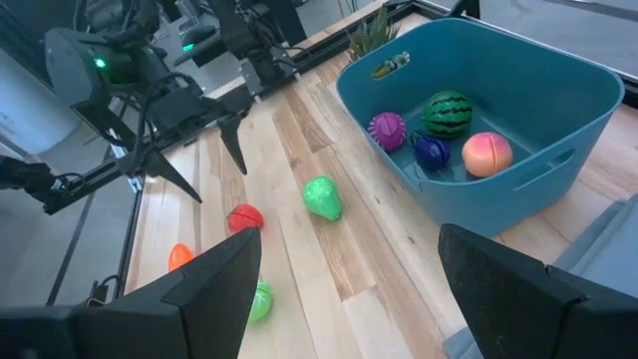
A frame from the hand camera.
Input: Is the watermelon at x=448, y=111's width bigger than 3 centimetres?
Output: yep
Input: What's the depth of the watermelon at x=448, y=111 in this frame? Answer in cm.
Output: 42 centimetres
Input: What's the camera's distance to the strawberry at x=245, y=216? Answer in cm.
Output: 46 centimetres
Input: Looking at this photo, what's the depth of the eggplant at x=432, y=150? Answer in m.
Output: 0.41 metres
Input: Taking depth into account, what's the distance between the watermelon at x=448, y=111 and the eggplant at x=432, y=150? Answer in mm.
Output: 57 millimetres
